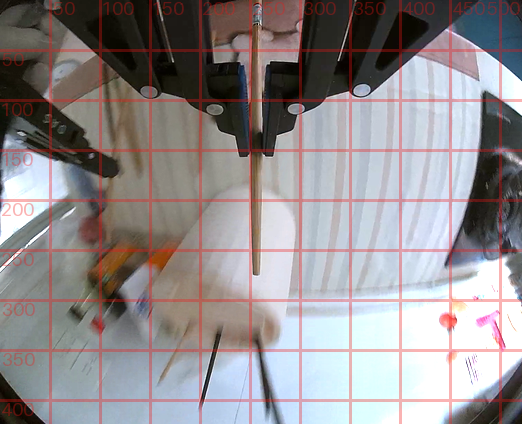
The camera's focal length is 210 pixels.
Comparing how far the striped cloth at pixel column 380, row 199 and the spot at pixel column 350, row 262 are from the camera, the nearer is the striped cloth at pixel column 380, row 199.
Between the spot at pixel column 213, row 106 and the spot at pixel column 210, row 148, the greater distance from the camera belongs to the spot at pixel column 210, row 148.
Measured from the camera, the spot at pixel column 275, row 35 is 9.0 inches away.
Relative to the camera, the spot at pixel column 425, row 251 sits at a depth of 13.3 inches.
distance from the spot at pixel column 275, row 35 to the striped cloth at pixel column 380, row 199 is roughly 11.9 inches
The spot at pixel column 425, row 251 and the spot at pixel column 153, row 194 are 22.0 inches apart.
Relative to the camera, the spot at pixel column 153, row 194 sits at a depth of 14.8 inches.
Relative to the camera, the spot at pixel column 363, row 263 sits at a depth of 14.6 inches.
